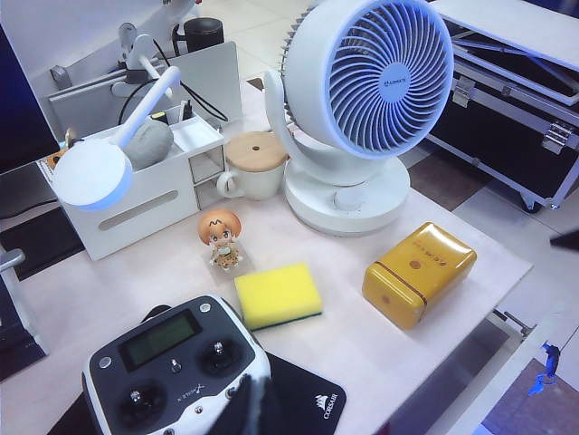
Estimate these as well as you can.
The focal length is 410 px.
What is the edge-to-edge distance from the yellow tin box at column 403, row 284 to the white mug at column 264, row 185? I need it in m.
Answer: 0.220
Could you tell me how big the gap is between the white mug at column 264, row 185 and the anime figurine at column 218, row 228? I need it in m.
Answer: 0.100
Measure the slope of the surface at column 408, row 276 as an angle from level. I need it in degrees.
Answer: 1
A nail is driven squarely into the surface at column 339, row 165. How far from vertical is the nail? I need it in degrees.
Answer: 33
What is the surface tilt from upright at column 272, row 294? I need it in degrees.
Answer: 89
